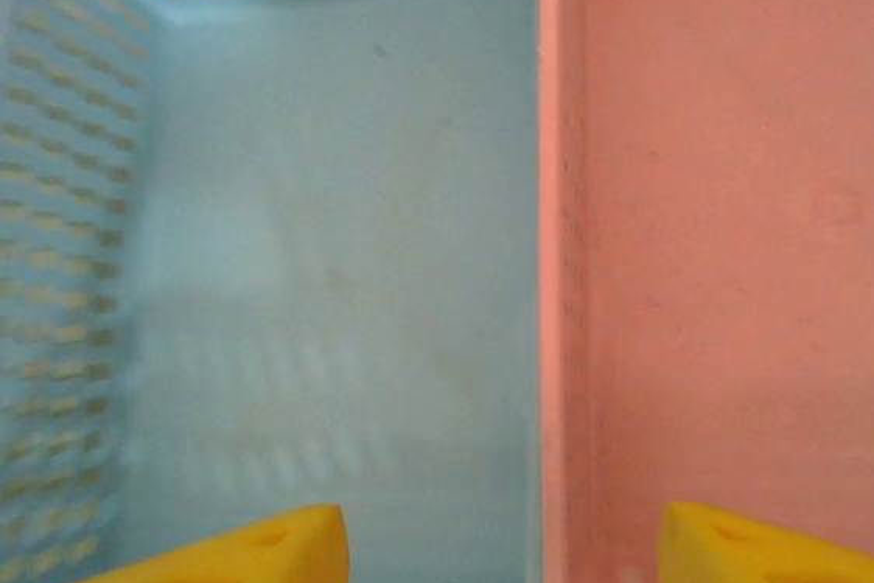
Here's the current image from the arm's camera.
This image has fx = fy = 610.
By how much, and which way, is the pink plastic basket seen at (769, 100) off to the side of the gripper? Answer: Best guess: 11.0 centimeters to the right.
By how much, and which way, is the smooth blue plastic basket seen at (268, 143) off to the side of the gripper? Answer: Best guess: 10.7 centimeters to the left.
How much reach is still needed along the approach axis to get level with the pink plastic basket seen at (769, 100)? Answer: The pink plastic basket seen at (769, 100): 18.9 centimeters.
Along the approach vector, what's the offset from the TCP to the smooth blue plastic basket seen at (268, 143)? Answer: Close to 22.2 centimeters.
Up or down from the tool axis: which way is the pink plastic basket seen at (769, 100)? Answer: Move up.
